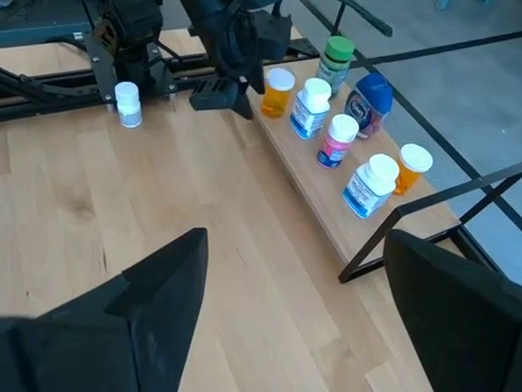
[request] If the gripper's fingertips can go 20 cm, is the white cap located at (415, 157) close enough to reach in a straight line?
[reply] No.
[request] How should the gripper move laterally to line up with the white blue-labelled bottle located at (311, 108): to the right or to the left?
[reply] Right.
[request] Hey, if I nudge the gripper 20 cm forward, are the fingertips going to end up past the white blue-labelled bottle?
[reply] No.
